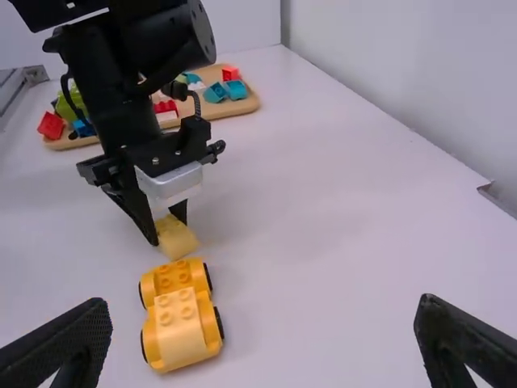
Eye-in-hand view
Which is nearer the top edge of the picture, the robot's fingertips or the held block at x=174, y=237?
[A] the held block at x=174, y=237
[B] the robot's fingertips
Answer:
[A]
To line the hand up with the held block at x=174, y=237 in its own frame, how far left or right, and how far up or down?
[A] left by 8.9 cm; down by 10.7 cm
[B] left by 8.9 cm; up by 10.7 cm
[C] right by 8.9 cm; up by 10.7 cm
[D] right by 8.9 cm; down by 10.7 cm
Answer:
[A]
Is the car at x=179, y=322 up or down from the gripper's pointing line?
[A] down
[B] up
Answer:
[A]
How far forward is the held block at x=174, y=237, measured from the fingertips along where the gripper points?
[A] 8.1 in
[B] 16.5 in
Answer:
[A]
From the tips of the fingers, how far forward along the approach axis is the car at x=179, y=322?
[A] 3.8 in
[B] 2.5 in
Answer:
[A]
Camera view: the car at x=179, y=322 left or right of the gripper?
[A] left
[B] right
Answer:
[A]
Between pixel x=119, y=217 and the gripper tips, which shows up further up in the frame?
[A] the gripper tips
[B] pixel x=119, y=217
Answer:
[B]
